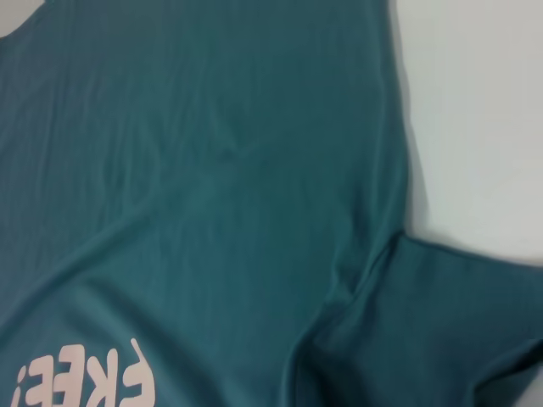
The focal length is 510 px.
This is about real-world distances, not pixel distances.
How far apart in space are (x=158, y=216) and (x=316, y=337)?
16.1 cm

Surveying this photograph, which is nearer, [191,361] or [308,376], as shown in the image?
[308,376]

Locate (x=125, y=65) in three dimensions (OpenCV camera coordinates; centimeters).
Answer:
(-13.4, -12.5, 46.0)

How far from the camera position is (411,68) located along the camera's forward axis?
266mm

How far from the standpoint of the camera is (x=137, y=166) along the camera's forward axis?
0.396 m

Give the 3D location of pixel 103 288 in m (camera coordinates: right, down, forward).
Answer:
(-0.123, 0.059, 0.370)

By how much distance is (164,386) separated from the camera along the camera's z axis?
0.300 meters

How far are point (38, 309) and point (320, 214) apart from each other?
0.270m

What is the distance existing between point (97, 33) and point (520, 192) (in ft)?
1.454

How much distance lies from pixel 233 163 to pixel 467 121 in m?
0.146

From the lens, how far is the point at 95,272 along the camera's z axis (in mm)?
383

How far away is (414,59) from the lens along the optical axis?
0.874 ft

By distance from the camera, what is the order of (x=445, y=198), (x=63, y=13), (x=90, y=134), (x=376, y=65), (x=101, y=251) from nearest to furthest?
1. (x=445, y=198)
2. (x=376, y=65)
3. (x=101, y=251)
4. (x=90, y=134)
5. (x=63, y=13)

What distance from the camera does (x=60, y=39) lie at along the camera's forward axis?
0.572m

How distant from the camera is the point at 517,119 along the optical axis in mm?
223

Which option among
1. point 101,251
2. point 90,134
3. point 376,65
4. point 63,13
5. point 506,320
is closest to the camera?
point 506,320

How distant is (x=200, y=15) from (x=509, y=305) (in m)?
0.318

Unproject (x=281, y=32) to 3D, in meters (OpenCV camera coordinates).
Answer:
(0.003, -0.114, 0.340)

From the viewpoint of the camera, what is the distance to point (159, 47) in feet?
1.421

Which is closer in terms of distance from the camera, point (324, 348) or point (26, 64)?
point (324, 348)

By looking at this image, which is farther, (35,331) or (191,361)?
(35,331)

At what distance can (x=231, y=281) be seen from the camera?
11.67 inches

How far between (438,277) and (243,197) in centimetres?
13.2
